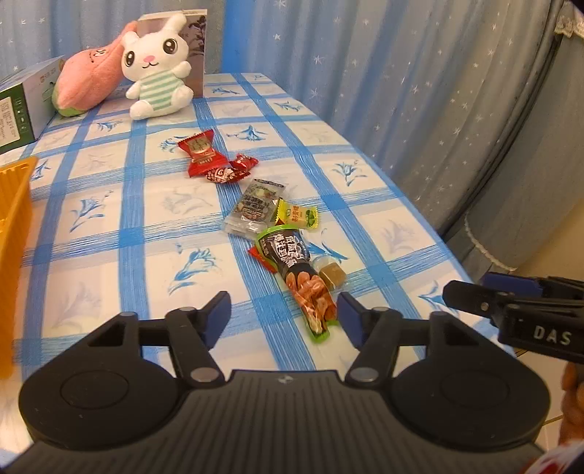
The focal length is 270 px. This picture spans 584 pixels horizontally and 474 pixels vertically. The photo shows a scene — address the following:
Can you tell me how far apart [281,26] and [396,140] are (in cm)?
59.0

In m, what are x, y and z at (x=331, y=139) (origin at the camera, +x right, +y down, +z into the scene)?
(0.080, -0.156, 0.443)

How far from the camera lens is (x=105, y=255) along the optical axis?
0.231 m

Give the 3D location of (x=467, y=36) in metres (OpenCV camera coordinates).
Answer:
(0.627, -0.665, 0.588)

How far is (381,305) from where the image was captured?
245mm

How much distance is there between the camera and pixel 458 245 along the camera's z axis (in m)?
1.071

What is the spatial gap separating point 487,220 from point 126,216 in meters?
1.217

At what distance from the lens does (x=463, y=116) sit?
837 millimetres

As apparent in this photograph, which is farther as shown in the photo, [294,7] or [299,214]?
[294,7]

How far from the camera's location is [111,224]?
0.257 m

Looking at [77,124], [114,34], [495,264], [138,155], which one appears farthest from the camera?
[495,264]

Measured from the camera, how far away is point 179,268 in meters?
0.240

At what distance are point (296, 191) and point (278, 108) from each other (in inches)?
9.93

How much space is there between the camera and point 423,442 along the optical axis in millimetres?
36

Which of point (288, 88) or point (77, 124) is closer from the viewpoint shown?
point (77, 124)

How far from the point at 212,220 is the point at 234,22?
62.3 cm

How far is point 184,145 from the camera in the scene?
0.341 m

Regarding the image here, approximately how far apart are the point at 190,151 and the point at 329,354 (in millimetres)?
283

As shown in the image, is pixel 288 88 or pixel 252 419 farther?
pixel 288 88

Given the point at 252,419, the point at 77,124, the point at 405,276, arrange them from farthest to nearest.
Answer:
the point at 77,124 → the point at 405,276 → the point at 252,419

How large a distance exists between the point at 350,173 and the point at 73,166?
16.38 inches

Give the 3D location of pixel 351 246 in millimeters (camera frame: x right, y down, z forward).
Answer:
(73, 18, 291)

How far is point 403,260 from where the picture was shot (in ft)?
0.945
